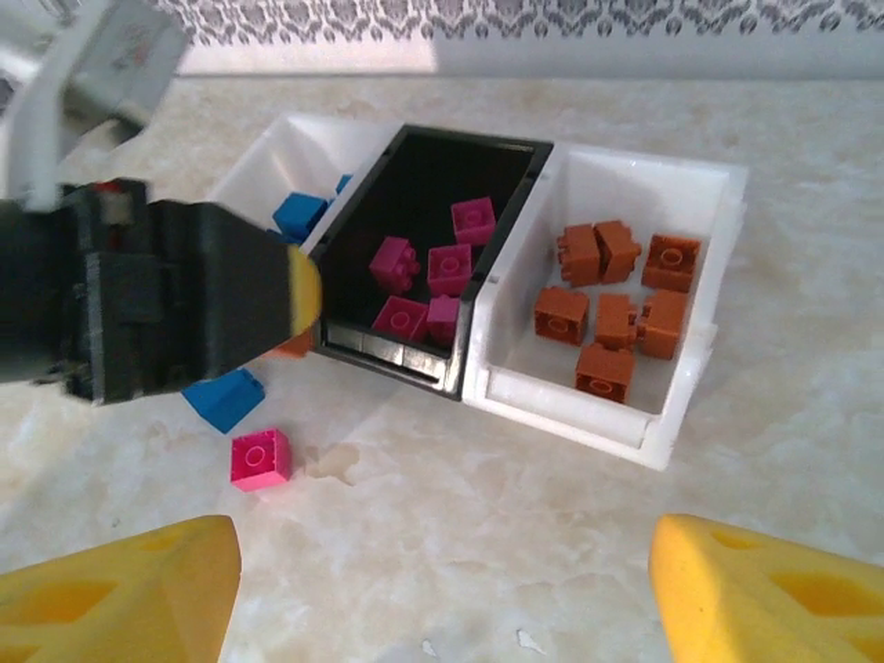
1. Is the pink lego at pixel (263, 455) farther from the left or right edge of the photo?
right
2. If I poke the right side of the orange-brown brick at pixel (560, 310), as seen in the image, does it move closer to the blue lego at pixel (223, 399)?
yes
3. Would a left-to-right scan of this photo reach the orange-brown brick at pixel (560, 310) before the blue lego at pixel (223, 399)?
no
